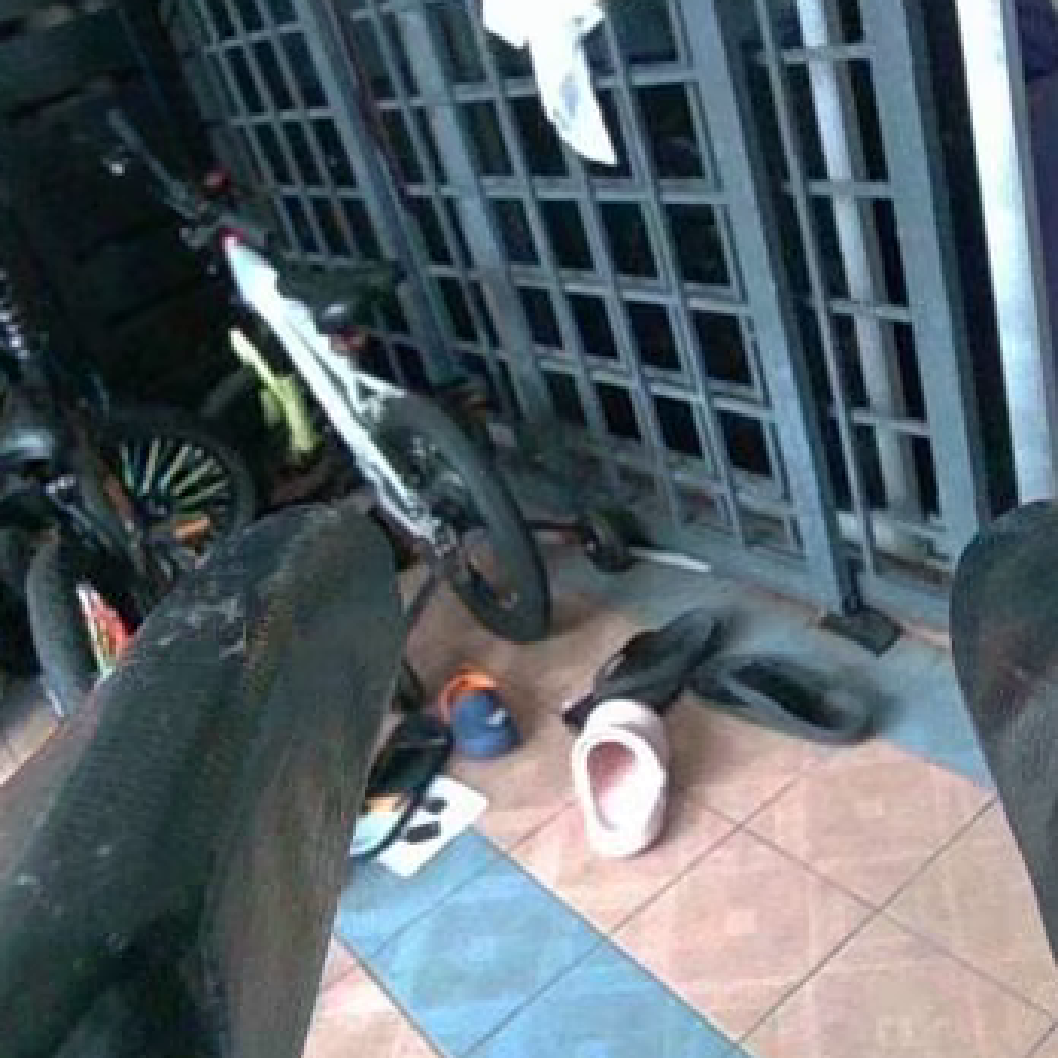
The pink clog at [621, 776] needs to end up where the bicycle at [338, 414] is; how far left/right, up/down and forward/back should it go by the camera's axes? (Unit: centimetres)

left by 39.5 cm, up by 41.2 cm and forward by 44.7 cm

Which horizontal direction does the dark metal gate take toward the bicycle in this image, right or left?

left

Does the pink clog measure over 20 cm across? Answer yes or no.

no

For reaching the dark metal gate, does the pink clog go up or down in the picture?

up

